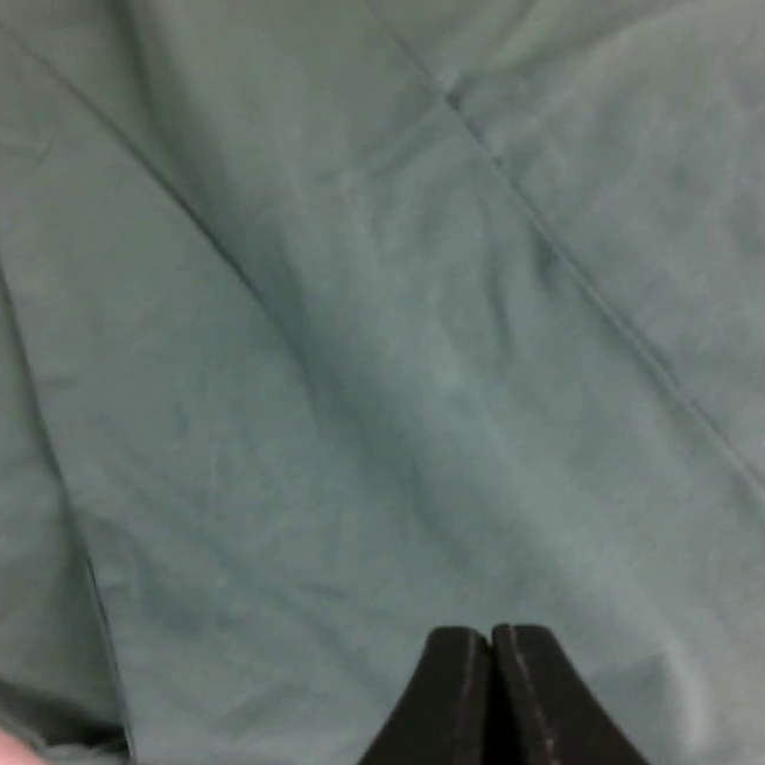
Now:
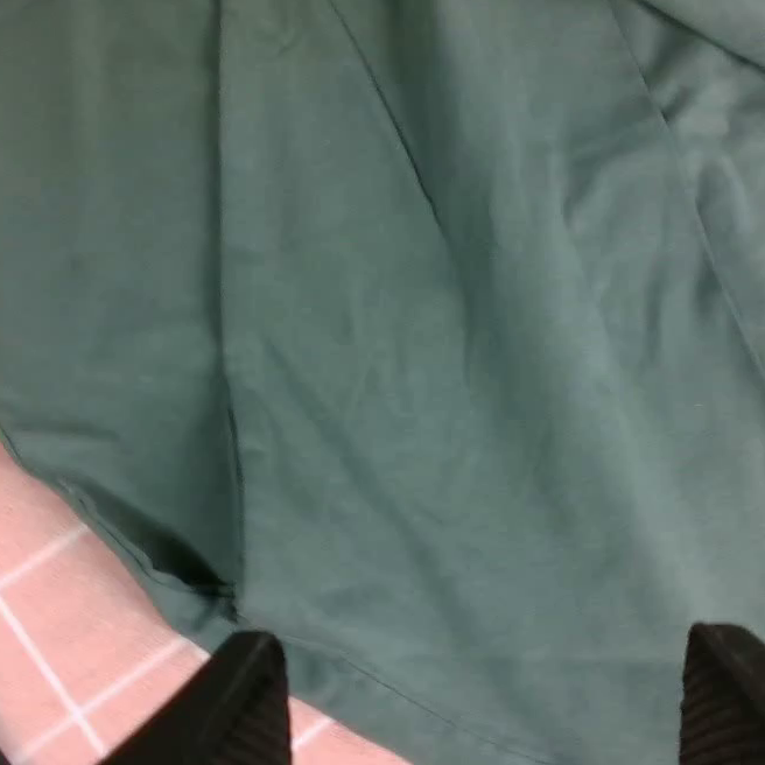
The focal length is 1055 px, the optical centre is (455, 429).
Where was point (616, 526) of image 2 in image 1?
[517, 543]
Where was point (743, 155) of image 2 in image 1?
[549, 111]
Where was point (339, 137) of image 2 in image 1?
[123, 229]
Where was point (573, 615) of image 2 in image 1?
hidden
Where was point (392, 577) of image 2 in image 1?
[300, 668]
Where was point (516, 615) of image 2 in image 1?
hidden
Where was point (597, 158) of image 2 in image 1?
[392, 163]
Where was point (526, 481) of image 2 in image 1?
[411, 524]
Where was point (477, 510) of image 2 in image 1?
[369, 570]
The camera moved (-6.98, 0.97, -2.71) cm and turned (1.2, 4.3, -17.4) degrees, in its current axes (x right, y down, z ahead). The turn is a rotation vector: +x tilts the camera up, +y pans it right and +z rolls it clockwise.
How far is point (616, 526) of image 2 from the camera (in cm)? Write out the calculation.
In image 1: (517, 543)
Lens distortion: small
Corrected for the turn = (517, 543) rotated by (-1.2, -4.3, 17.4) degrees = (399, 566)
Shift in x = 399 - 616 = -217 px
Pixels from centre = 399 - 455 = -56 px
Depth = (focal length * move right - pixels from centre * move ahead) / shift = (1055 * (-6.98) - (-56) * (-2.71)) / (-217) = (-7363.9 - 151.76) / (-217) = -7515.66 / (-217) = 34.6 cm
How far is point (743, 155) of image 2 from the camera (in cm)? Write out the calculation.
In image 1: (549, 111)
Lens distortion: small
Corrected for the turn = (549, 111) rotated by (-1.2, -4.3, 17.4) degrees = (557, 167)
Shift in x = 557 - 743 = -186 px
Pixels from centre = 557 - 455 = 102 px
Depth = (focal length * move right - pixels from centre * move ahead) / shift = (1055 * (-6.98) - 102 * (-2.71)) / (-186) = (-7363.9 - (-276.42)) / (-186) = -7087.48 / (-186) = 38.1 cm
